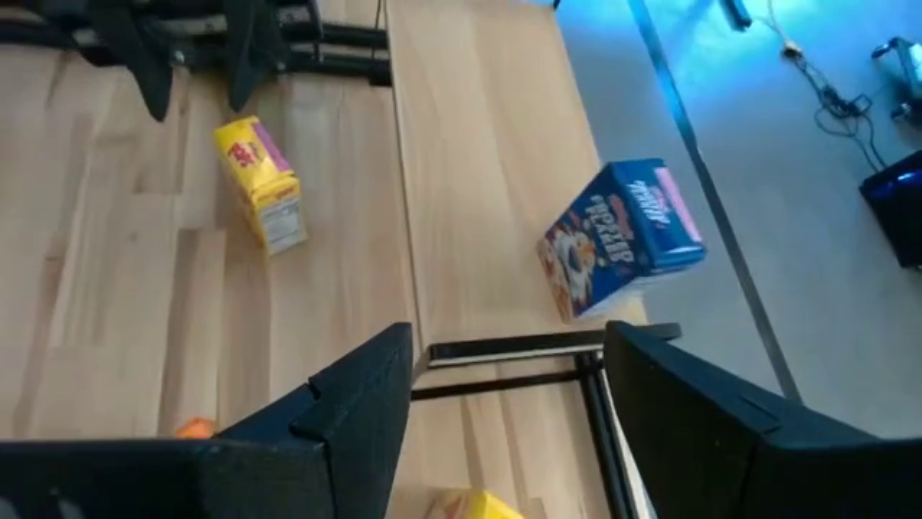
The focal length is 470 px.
Should a rope on the yellow cereal box @ [261, 173] be pulled leftwards to centre it in the frame?
no
With sorted(objs, key=lambda o: o.x), would the yellow cereal box @ [261, 173] appear after or before a detection at the image's centre column?
before
